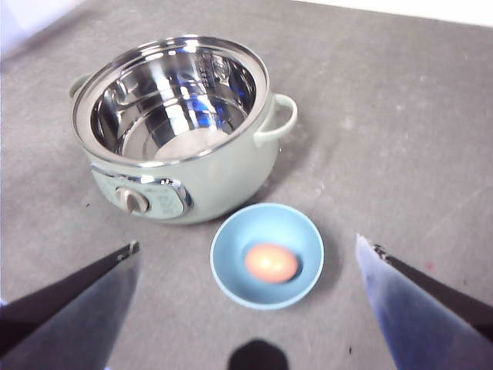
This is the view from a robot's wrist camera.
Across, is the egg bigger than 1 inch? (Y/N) Y
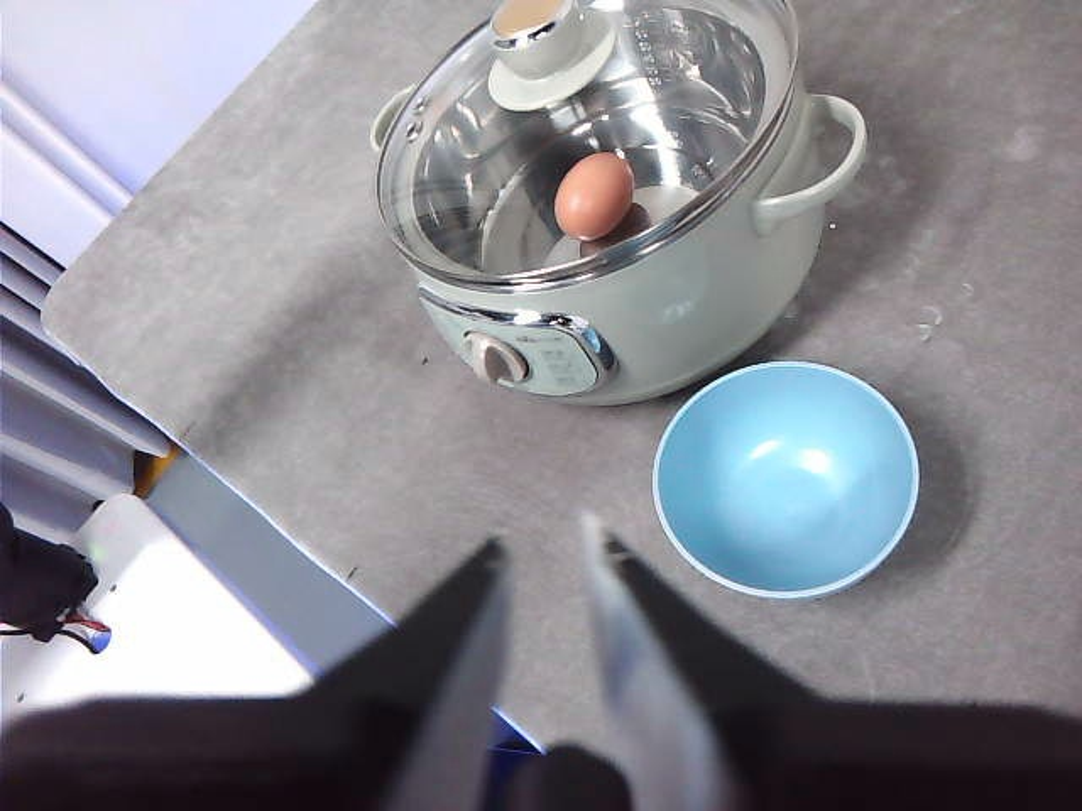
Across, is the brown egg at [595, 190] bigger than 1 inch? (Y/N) Y
